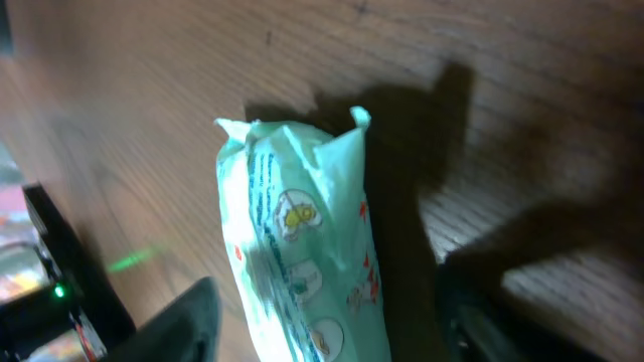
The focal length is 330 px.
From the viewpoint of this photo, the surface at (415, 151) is 9.0 cm away.
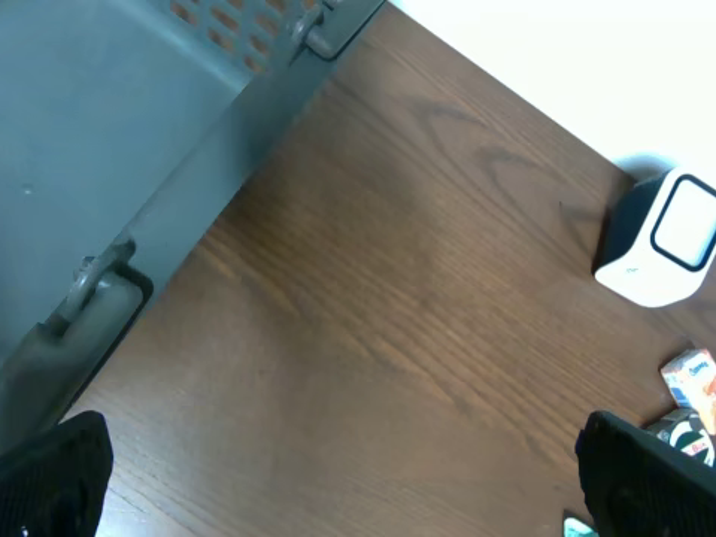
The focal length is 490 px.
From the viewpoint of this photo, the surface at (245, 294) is 39.7 cm away.
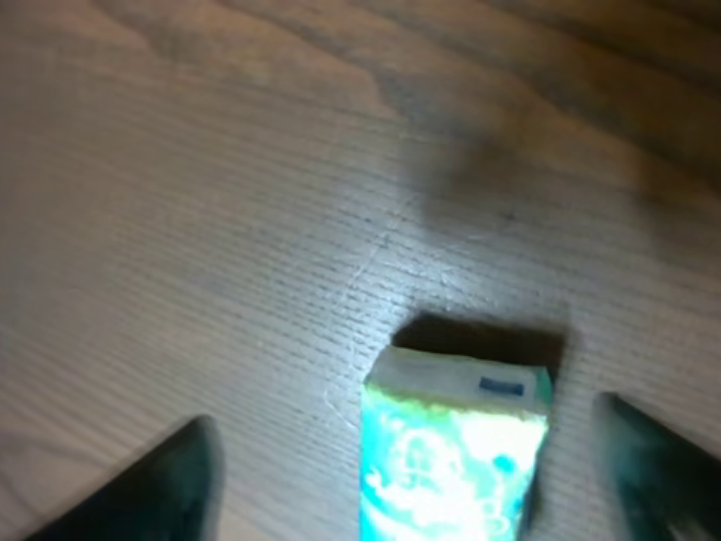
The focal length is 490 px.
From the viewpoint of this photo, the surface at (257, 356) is 18.4 cm away.
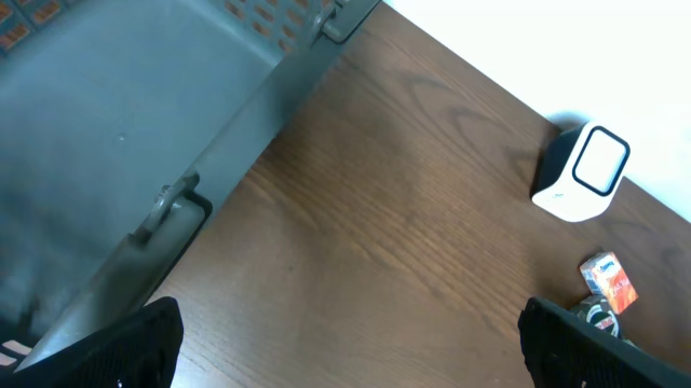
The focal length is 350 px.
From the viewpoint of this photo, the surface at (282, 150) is 41.8 cm away.
